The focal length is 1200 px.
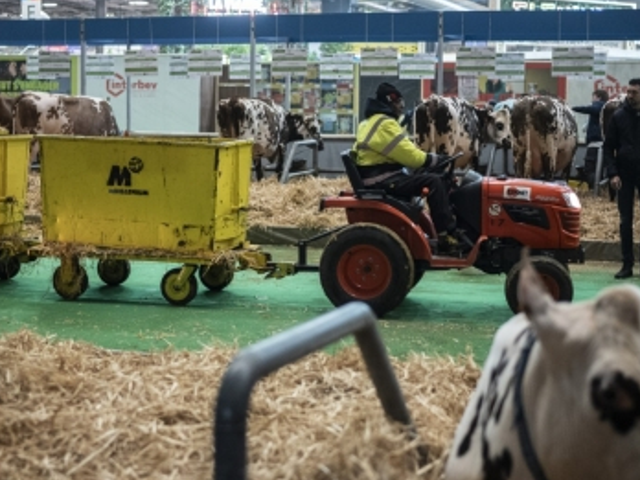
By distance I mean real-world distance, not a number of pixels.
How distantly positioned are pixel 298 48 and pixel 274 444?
48.2 feet

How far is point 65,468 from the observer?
3.43 metres

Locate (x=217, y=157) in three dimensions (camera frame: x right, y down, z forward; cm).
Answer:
(-79, -64, 933)

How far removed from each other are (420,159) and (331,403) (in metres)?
4.83

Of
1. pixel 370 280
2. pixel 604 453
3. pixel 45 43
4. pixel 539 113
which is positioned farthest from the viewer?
pixel 45 43

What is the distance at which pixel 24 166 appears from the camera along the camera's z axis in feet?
35.2

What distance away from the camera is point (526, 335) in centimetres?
294

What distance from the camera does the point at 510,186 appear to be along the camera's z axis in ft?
29.1

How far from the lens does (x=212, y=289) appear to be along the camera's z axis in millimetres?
10193

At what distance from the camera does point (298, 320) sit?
8.78m

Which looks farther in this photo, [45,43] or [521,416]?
[45,43]

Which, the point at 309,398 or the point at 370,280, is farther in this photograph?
the point at 370,280

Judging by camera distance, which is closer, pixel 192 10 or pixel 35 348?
pixel 35 348

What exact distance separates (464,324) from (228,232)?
7.17ft

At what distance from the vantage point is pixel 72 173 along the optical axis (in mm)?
9733

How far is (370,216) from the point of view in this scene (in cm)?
902

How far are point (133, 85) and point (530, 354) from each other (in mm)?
20519

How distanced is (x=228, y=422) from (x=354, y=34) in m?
15.5

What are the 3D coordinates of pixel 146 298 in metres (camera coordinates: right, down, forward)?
(-1.43, 0.48, 9.84)

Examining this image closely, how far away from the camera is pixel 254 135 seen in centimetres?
1727

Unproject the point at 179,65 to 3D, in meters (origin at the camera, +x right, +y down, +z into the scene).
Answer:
(-2.14, -2.65, 18.20)

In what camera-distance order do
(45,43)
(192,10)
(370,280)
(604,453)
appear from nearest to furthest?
(604,453), (370,280), (45,43), (192,10)

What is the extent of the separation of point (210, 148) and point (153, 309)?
1327 millimetres
